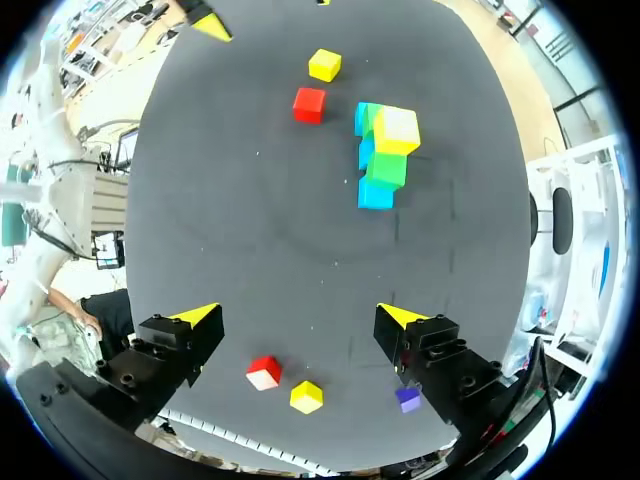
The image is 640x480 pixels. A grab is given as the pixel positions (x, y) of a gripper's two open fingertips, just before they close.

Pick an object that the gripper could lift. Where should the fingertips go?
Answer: [[289, 106], [332, 113]]

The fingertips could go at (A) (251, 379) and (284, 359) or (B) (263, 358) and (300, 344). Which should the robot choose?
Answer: A

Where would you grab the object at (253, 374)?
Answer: [[246, 362], [281, 362]]

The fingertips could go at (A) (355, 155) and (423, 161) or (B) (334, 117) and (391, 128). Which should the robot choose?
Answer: A

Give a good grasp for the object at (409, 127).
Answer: [[361, 156], [417, 166]]

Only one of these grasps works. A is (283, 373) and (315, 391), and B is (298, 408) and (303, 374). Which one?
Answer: B

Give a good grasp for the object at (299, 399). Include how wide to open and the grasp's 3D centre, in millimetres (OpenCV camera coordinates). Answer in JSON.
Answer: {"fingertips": [[280, 388], [332, 399]], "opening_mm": 71, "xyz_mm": [0, 215, 221]}

